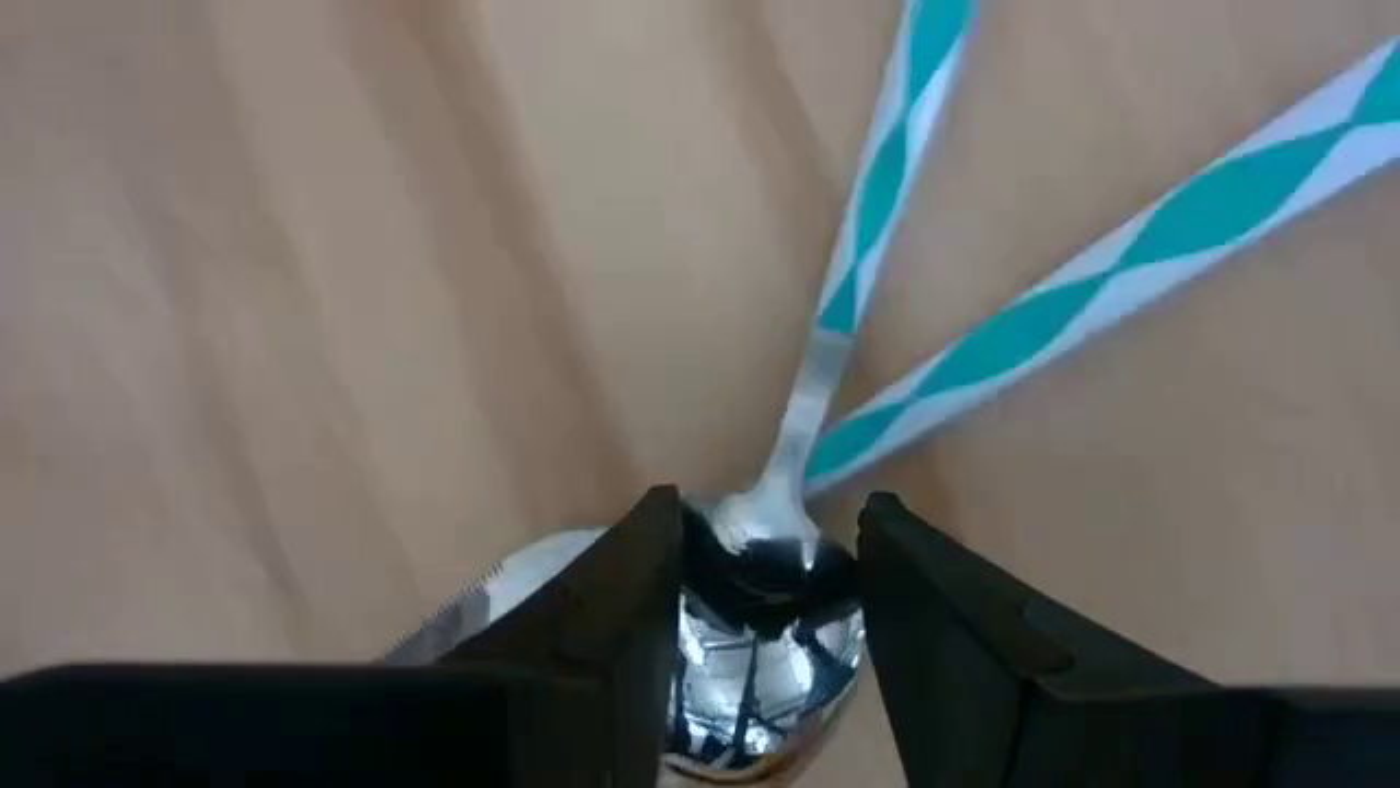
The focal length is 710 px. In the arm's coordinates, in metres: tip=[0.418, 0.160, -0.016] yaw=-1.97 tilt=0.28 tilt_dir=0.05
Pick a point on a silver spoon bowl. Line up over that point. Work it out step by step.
Silver spoon bowl: at (753, 635)
Going straight down, the gripper lands at: (772, 519)
Gap right in the picture ≈ -0.002 m
Gap up in the picture ≈ -0.013 m
Picture right, in the arm's axes = (cos(yaw), sin(yaw)) = (cos(-1.97), sin(-1.97)) = (-0.389, -0.921)
Picture up, in the arm's axes = (-sin(yaw), cos(yaw)) = (0.921, -0.389)
Move = gap right * picture right + gap up * picture up = -0.002 * (-0.389, -0.921) + (-0.013) * (0.921, -0.389) = (-0.011, 0.007) m
Target = tip + move = (0.418, 0.160) + (-0.011, 0.007) = (0.407, 0.167) m
Distance to move = sqrt((-0.011)^2 + 0.007^2) = 0.013 m
Lined up to begin with (within 0.02 m)? 0.013 < 0.02, so yes
